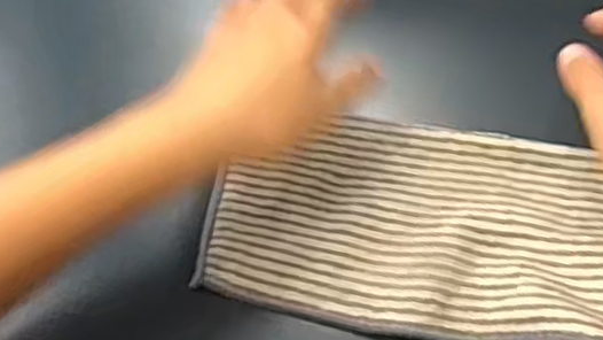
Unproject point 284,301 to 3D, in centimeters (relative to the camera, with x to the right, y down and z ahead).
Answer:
(-0.9, 6.4, 39.8)

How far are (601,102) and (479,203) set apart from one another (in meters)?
0.08

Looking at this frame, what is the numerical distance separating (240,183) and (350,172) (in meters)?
0.06

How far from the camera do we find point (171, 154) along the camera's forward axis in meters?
0.34

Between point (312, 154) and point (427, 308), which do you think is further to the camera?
point (312, 154)

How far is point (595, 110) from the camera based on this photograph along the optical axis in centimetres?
38.4

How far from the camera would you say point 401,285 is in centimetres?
39.8

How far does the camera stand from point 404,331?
392 mm

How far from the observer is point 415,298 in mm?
395

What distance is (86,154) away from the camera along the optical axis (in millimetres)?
330

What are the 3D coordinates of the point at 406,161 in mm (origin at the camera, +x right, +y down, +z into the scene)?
(58, -5, 437)

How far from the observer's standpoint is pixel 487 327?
389mm

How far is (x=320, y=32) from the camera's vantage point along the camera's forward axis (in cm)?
39.7

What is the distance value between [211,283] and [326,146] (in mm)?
100

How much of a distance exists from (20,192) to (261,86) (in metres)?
0.11

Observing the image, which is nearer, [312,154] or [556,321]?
[556,321]

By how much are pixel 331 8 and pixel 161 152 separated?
12.9 centimetres

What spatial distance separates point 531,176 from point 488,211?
34mm

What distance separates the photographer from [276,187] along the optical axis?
43.1cm

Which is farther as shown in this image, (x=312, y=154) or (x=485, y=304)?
(x=312, y=154)

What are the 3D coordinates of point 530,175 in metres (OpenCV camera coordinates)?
(0.124, 0.002, 0.433)
